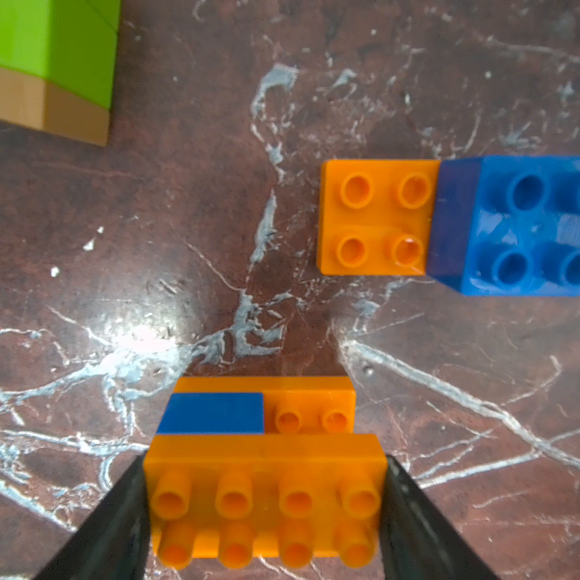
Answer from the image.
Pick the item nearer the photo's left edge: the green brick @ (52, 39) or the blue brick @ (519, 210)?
the green brick
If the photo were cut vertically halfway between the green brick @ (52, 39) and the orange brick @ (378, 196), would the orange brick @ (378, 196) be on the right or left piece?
right
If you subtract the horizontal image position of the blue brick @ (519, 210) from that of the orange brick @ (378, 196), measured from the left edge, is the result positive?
no
